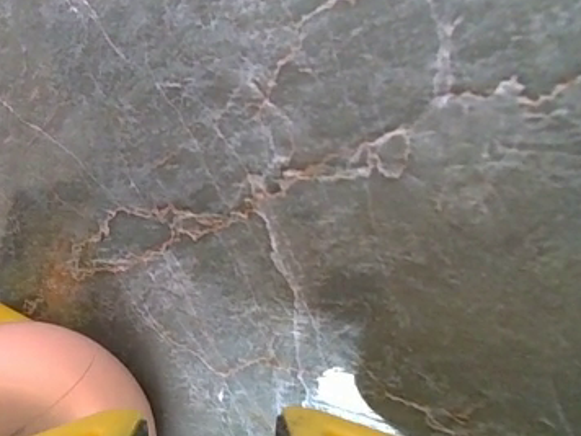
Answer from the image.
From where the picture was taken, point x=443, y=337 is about 8.9cm away.
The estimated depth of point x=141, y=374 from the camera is 12.9cm.
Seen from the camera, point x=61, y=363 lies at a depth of 11.3cm.
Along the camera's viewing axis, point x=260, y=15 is 8.8cm out.
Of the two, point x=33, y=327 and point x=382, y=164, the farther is point x=33, y=327.
